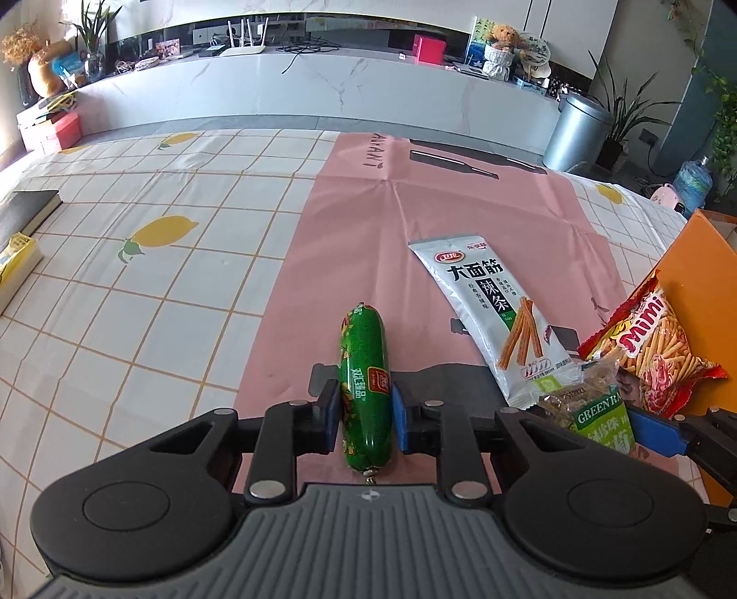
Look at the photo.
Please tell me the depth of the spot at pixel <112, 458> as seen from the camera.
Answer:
0.057 metres.
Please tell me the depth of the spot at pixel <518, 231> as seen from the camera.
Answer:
0.275 metres.
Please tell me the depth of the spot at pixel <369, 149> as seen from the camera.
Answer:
0.335 metres.
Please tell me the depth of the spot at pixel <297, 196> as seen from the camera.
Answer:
0.267 metres.
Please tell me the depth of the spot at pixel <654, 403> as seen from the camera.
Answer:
0.152 metres.
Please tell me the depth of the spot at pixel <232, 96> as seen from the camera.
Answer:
1.238 metres.
